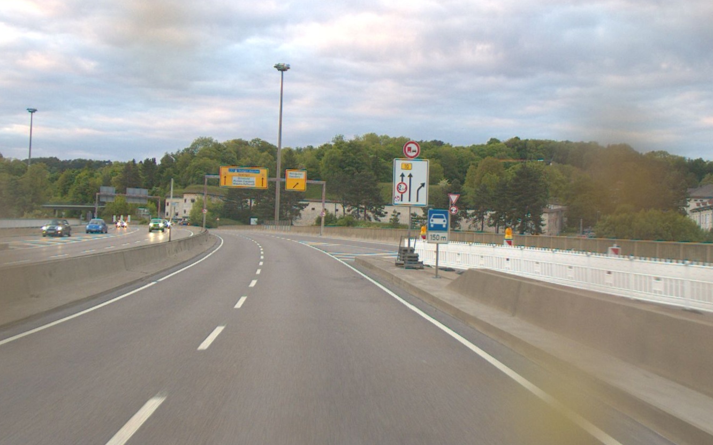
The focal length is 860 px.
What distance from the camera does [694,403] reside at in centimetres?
700

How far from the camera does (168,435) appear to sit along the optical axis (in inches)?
259

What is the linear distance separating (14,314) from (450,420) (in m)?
9.70

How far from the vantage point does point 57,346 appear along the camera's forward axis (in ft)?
37.7

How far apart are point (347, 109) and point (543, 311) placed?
1852 cm

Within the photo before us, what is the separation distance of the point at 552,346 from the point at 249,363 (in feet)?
11.8

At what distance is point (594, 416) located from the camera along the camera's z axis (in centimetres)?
741

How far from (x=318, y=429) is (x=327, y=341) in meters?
5.33

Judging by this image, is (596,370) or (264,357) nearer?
(596,370)

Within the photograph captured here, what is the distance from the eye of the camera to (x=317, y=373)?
30.8 ft

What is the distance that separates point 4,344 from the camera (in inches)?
465

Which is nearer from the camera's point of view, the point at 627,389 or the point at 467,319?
the point at 627,389

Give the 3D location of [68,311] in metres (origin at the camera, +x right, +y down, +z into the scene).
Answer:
(-5.55, 1.63, 16.52)

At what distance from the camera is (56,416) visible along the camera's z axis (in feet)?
23.5

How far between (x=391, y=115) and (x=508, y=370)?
21.5 metres

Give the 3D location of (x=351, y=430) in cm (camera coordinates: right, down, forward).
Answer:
(-4, 157, 682)

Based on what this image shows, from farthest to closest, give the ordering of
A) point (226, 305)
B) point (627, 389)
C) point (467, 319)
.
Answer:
point (226, 305) → point (467, 319) → point (627, 389)

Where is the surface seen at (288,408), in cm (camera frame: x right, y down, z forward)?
(-60, 156, 760)

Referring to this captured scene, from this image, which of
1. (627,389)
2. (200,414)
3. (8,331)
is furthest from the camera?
(8,331)

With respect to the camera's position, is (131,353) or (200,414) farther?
(131,353)

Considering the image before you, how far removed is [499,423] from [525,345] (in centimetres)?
433

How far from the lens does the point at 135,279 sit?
950 inches

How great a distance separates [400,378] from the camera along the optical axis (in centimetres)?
926
